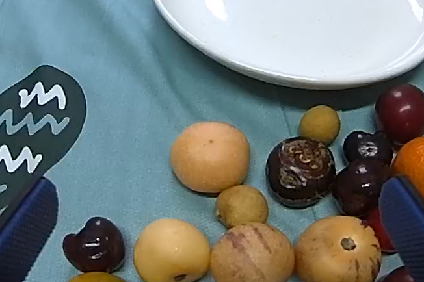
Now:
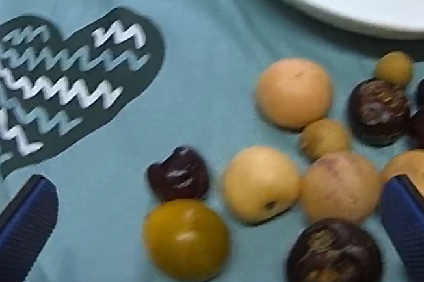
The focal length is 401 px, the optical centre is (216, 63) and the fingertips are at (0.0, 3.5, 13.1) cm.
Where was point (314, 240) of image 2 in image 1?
out of view
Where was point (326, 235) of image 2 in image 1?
out of view
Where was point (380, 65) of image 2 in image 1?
[305, 120]
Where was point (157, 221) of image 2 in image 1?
out of view
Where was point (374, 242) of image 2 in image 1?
out of view
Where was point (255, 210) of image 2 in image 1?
[165, 281]
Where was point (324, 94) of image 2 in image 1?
[240, 159]
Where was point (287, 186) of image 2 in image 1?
[195, 259]
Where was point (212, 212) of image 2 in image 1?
out of view
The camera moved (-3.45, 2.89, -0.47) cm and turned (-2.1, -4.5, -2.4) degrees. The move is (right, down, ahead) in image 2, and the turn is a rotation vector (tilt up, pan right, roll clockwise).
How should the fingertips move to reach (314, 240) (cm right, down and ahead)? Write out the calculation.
Match in image 1: out of view, so can't triangulate
Depth ≈ 15.7 cm
Right of the camera ≈ 4.2 cm
Down from the camera ≈ 7.6 cm
Offset = (right, down, depth) − fingertips = (4.2, 7.6, 15.7) − (0.0, 3.5, 13.1) = (4.2, 4.1, 2.6) cm
Between the fingers? no
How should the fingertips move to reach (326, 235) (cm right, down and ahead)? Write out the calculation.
Match in image 1: out of view, so can't triangulate
Depth ≈ 15.6 cm
Right of the camera ≈ 4.7 cm
Down from the camera ≈ 7.4 cm
Offset = (right, down, depth) − fingertips = (4.7, 7.4, 15.6) − (0.0, 3.5, 13.1) = (4.7, 3.9, 2.5) cm
Between the fingers? no
